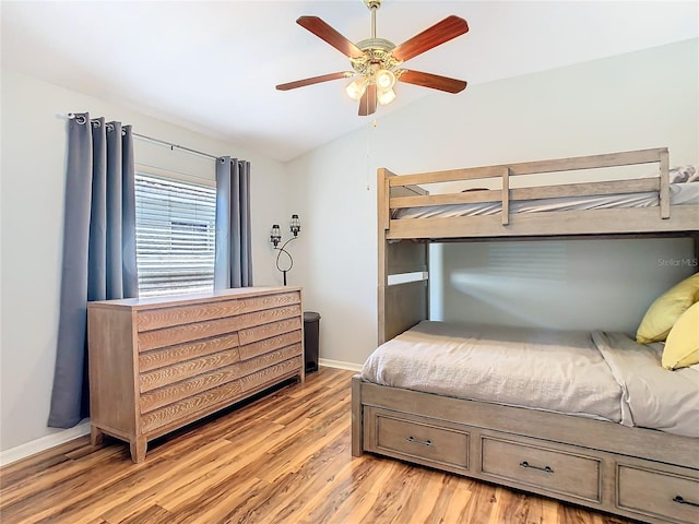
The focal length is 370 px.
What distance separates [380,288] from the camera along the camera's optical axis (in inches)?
96.3

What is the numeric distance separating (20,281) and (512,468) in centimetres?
291

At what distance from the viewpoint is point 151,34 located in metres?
2.08

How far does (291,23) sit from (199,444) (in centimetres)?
263

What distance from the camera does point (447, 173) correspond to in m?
2.28

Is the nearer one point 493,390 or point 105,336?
point 493,390

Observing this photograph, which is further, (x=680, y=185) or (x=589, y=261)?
(x=589, y=261)

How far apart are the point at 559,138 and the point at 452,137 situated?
2.83ft

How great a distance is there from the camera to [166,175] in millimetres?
2988

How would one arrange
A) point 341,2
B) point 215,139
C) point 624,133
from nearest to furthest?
point 341,2 → point 624,133 → point 215,139

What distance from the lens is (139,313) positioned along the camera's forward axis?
2.14 m

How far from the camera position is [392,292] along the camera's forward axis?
103 inches

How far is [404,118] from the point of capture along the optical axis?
360 centimetres

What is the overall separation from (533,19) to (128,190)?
115 inches

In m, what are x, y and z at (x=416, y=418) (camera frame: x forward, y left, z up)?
(2.08, -0.37, -0.87)

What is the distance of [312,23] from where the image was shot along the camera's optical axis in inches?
62.1

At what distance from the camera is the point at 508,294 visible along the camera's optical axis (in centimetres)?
317

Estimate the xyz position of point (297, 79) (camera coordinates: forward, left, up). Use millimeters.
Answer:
(2746, 382, 1348)

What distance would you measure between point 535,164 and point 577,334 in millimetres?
1377

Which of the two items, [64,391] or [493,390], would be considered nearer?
[493,390]

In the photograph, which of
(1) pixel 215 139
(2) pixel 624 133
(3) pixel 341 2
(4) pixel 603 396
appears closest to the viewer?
(4) pixel 603 396

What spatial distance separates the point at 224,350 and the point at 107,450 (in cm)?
88

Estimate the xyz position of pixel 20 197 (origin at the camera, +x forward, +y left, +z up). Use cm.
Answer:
(218, 192, 38)
